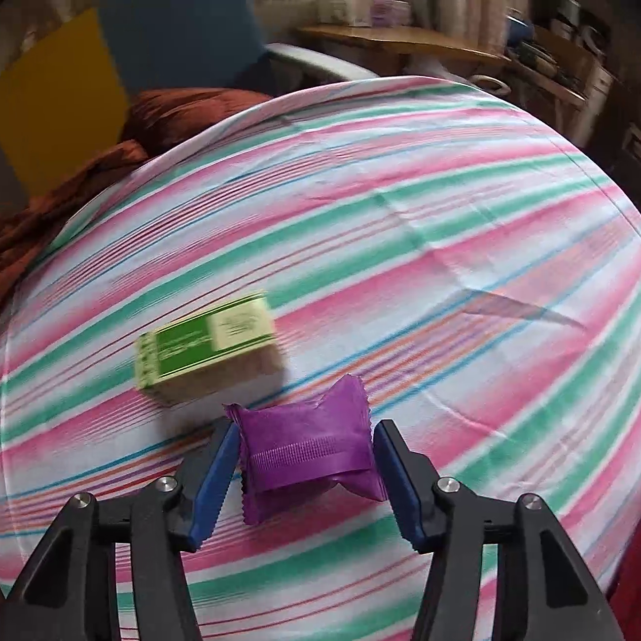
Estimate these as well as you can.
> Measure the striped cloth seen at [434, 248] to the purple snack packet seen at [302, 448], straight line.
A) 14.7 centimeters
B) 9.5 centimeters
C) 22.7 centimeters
A
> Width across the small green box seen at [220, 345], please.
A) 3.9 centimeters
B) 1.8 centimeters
A
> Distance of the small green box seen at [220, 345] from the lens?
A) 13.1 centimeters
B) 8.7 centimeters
A
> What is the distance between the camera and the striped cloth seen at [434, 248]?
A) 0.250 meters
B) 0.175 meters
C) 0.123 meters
B
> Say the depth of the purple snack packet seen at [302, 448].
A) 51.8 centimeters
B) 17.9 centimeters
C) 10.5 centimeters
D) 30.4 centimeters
C
